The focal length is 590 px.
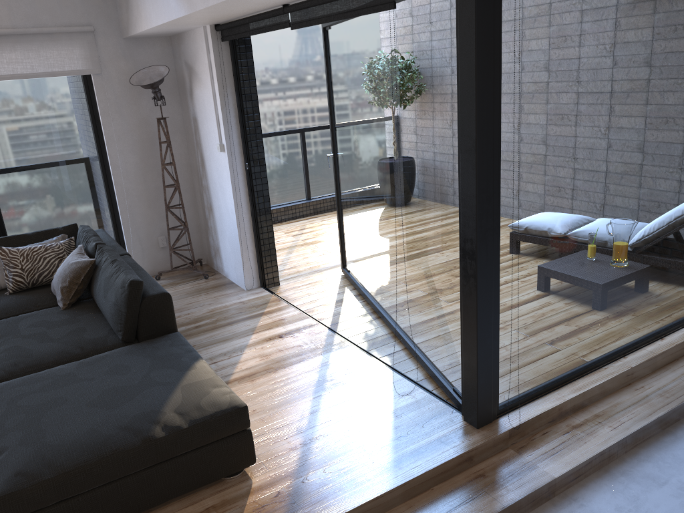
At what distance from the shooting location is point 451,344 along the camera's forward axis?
3057mm

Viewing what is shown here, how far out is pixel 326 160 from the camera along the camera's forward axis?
24.3 feet

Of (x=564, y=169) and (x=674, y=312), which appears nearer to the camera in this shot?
(x=564, y=169)

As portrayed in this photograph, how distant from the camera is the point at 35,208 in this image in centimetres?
491

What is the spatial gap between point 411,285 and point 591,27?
1624mm

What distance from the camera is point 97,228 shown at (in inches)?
205

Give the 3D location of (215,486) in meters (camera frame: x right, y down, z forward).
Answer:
(-0.55, 0.97, 2.59)

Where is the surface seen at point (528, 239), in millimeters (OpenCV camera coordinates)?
(869, -122, 2768)

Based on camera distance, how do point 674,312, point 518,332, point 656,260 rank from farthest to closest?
point 674,312 → point 656,260 → point 518,332

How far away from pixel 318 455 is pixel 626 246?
197 cm

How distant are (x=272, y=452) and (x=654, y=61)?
8.79ft

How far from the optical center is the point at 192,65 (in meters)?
4.77

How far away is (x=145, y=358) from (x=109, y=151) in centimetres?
267

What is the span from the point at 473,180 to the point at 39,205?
12.9ft

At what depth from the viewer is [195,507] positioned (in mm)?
2468

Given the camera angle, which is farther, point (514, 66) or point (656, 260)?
point (656, 260)

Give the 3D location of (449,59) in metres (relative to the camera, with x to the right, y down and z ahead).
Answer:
(0.47, -0.90, 2.58)

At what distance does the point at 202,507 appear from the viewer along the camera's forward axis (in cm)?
247

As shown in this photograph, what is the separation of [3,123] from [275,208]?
312 cm

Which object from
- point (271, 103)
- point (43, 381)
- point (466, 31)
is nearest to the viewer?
point (466, 31)

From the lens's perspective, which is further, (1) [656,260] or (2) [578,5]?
(1) [656,260]

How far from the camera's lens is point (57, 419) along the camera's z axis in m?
2.49

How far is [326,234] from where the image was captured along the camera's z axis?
6.49 metres
